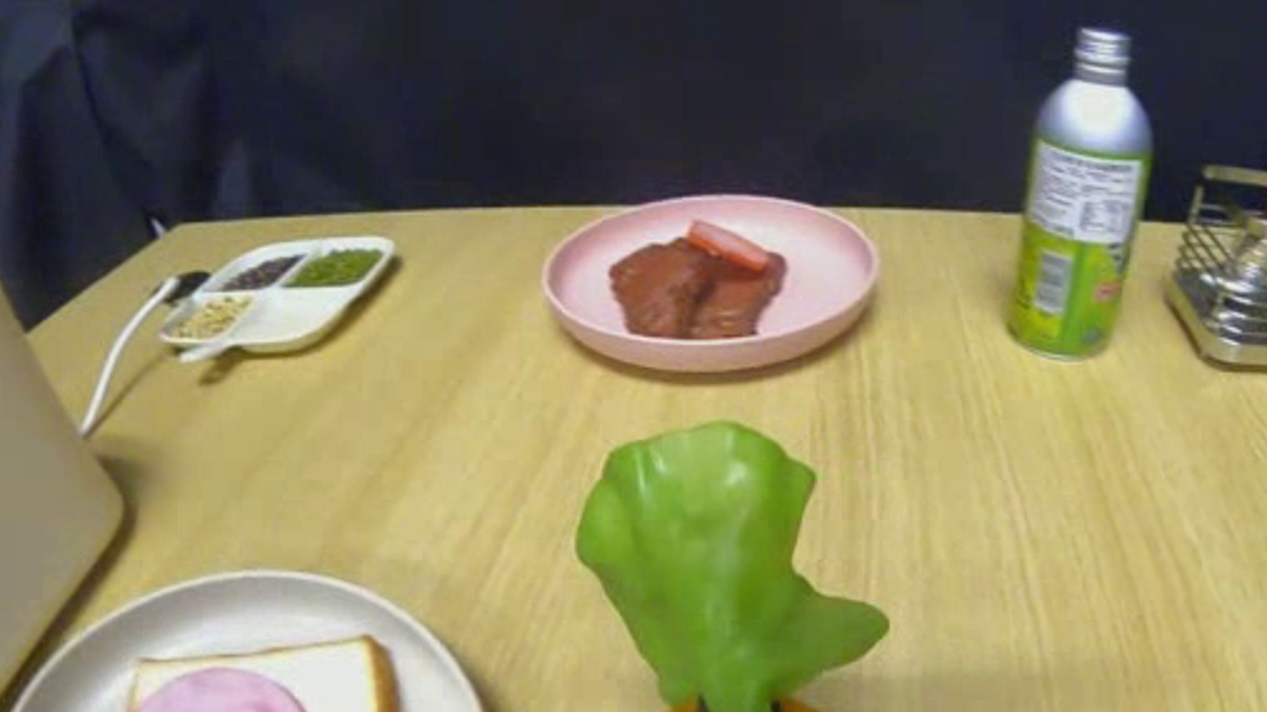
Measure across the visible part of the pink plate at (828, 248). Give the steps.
Actual size ≈ 20.9 cm
Edges: (543, 283), (873, 283)
Apparent size = 873 - 543 = 330 px
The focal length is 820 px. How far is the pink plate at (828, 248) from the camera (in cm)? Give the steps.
Depth = focal length × actual size / apparent size = 820 × 20.9 / 330 = 51.9 cm
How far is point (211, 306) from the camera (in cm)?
50.6
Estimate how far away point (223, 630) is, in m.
0.256
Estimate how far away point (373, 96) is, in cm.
75.6
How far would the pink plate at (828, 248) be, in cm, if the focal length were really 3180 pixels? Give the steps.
Depth = focal length × actual size / apparent size = 3180 × 20.9 / 330 = 201.4 cm
